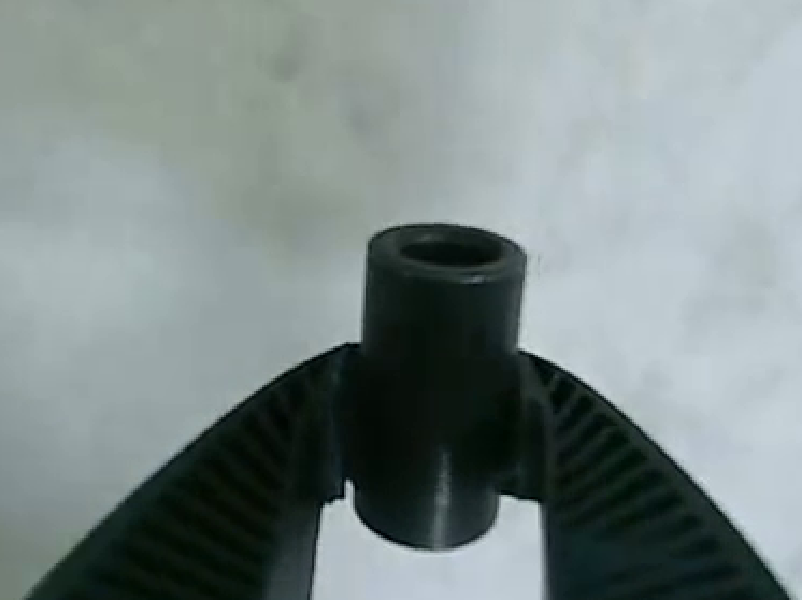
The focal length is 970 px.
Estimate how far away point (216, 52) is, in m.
0.14
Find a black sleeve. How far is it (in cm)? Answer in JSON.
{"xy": [444, 287], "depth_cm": 11.1}
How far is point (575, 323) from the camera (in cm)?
15.2
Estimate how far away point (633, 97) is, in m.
0.14
